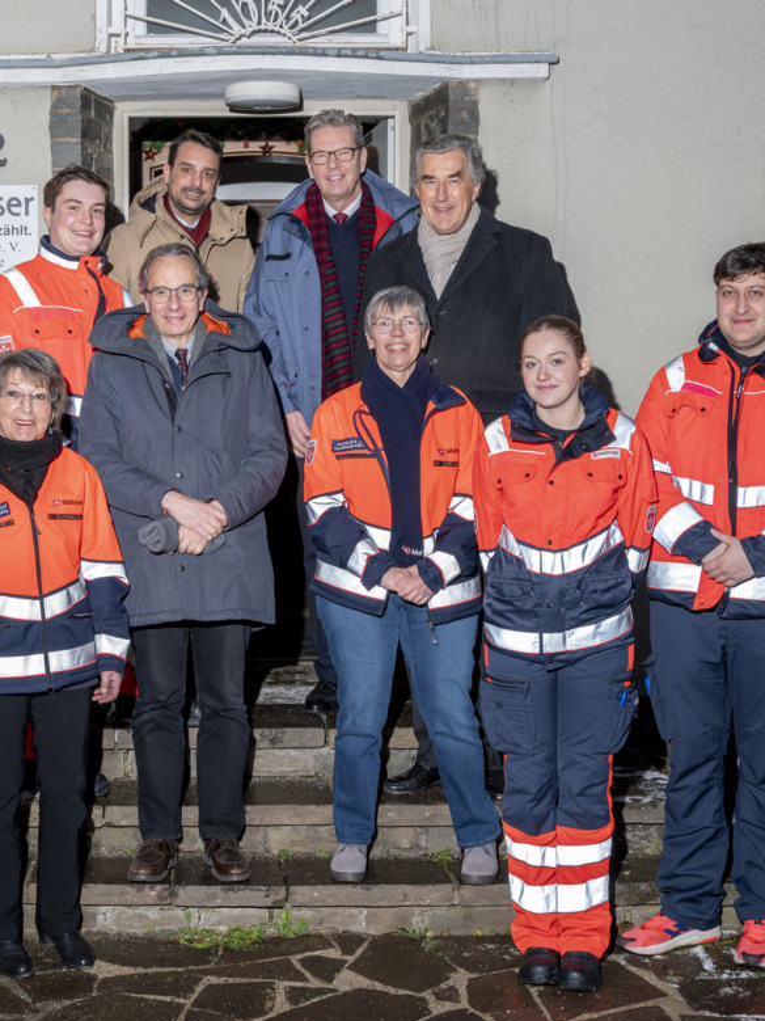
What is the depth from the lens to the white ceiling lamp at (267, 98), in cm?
621.9
